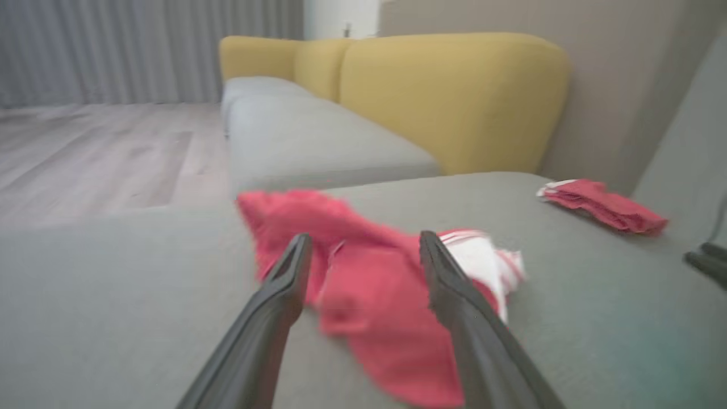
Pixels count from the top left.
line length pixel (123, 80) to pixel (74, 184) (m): 2.47
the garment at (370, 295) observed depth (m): 0.19
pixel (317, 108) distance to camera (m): 1.23
